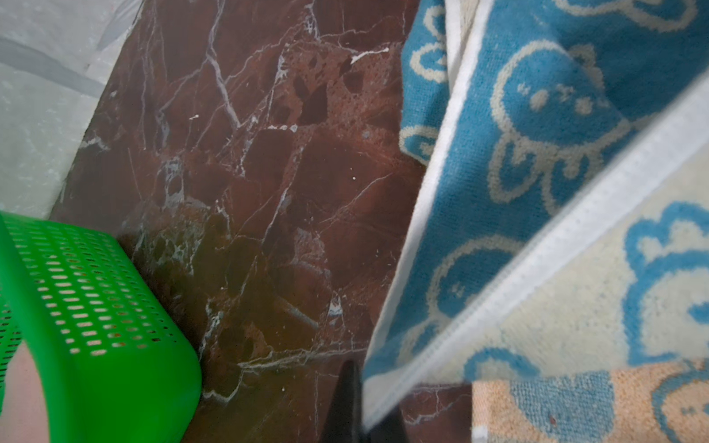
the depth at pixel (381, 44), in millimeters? 187mm
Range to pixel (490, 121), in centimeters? 11.8cm
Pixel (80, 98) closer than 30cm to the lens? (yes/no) No
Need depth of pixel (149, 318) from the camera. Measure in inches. 9.1in
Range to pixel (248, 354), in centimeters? 22.2cm
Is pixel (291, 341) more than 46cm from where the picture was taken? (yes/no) No
